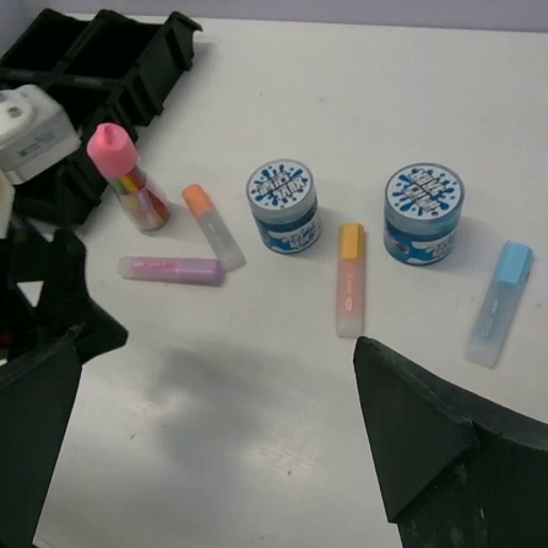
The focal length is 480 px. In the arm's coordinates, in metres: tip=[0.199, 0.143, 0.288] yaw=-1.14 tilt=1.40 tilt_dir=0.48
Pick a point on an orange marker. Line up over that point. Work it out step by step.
Orange marker: at (352, 278)
Going straight down, the gripper lands at: (322, 480)
Error right in the image ≈ 0.043 m
Error up in the image ≈ 0.172 m
Image right, in the arm's axes = (cos(yaw), sin(yaw)) = (cos(-1.14), sin(-1.14)) = (0.418, -0.909)
Image up, in the arm's axes = (-sin(yaw), cos(yaw)) = (0.909, 0.418)
Move = error right * image right + error up * image up = 0.043 * (0.418, -0.909) + 0.172 * (0.909, 0.418) = (0.174, 0.033) m
New position = tip + move = (0.199, 0.143) + (0.174, 0.033) = (0.373, 0.176) m
Distance to move = sqrt(0.174^2 + 0.033^2) = 0.177 m
Lined up before moving (within 0.02 m)? 0.177 >= 0.02, so no
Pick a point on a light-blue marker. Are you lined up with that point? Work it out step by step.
Light-blue marker: at (499, 304)
Going straight down, the gripper lands at: (322, 480)
Error right in the image ≈ 0.160 m
Error up in the image ≈ 0.132 m
Image right, in the arm's axes = (cos(yaw), sin(yaw)) = (cos(-1.14), sin(-1.14)) = (0.418, -0.909)
Image up, in the arm's axes = (-sin(yaw), cos(yaw)) = (0.909, 0.418)
Move = error right * image right + error up * image up = 0.160 * (0.418, -0.909) + 0.132 * (0.909, 0.418) = (0.187, -0.090) m
New position = tip + move = (0.199, 0.143) + (0.187, -0.090) = (0.386, 0.053) m
Distance to move = sqrt(0.187^2 + (-0.090)^2) = 0.208 m
Lined up (within 0.02 m)? 0.208 >= 0.02, so no
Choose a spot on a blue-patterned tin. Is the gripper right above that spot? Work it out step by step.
Blue-patterned tin: at (283, 205)
Going straight down, the gripper lands at: (322, 480)
Error right in the image ≈ -0.008 m
Error up in the image ≈ 0.223 m
Image right, in the arm's axes = (cos(yaw), sin(yaw)) = (cos(-1.14), sin(-1.14)) = (0.418, -0.909)
Image up, in the arm's axes = (-sin(yaw), cos(yaw)) = (0.909, 0.418)
Move = error right * image right + error up * image up = -0.008 * (0.418, -0.909) + 0.223 * (0.909, 0.418) = (0.199, 0.100) m
New position = tip + move = (0.199, 0.143) + (0.199, 0.100) = (0.398, 0.243) m
Distance to move = sqrt(0.199^2 + 0.100^2) = 0.223 m
Lined up (within 0.02 m)? 0.223 >= 0.02, so no
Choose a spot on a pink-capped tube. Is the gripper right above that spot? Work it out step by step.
Pink-capped tube: at (128, 180)
Going straight down, the gripper lands at: (322, 480)
Error right in the image ≈ -0.158 m
Error up in the image ≈ 0.271 m
Image right, in the arm's axes = (cos(yaw), sin(yaw)) = (cos(-1.14), sin(-1.14)) = (0.418, -0.909)
Image up, in the arm's axes = (-sin(yaw), cos(yaw)) = (0.909, 0.418)
Move = error right * image right + error up * image up = -0.158 * (0.418, -0.909) + 0.271 * (0.909, 0.418) = (0.180, 0.257) m
New position = tip + move = (0.199, 0.143) + (0.180, 0.257) = (0.379, 0.400) m
Distance to move = sqrt(0.180^2 + 0.257^2) = 0.314 m
Lined up (within 0.02 m)? 0.314 >= 0.02, so no
